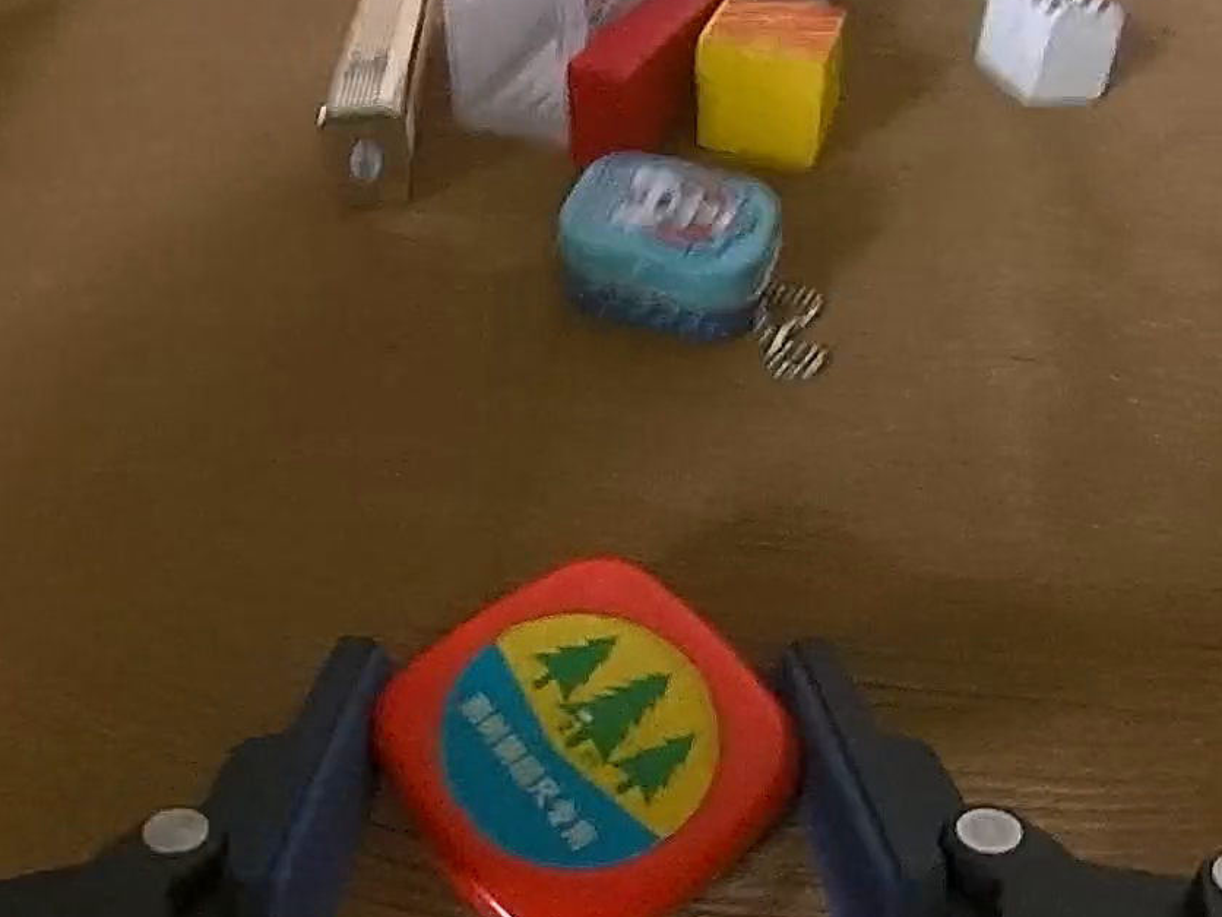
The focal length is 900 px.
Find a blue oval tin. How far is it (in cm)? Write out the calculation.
Position in the image: (673, 243)
Edges: (558, 223), (776, 266)
Size in the image = √((776 − 558)² + (266 − 223)²) = 222 px
Real size ≈ 4.2 cm
Depth = focal length × real size / size in the image = 900 × 4.2 / 222 = 17.0 cm
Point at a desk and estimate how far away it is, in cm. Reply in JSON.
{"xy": [1108, 430], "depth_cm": 15.6}
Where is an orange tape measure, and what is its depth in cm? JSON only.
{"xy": [589, 745], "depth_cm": 9.8}
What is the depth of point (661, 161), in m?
0.179
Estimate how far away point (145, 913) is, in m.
0.061
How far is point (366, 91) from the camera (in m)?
0.197
